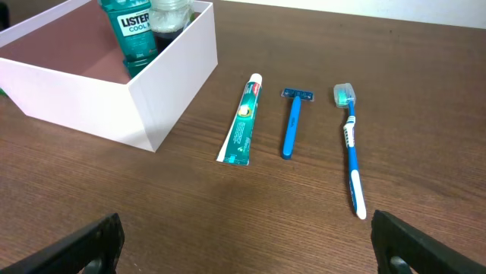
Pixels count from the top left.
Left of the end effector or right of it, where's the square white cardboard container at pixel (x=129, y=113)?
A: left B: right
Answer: A
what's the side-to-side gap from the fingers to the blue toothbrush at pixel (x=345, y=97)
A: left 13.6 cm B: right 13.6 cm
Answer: B
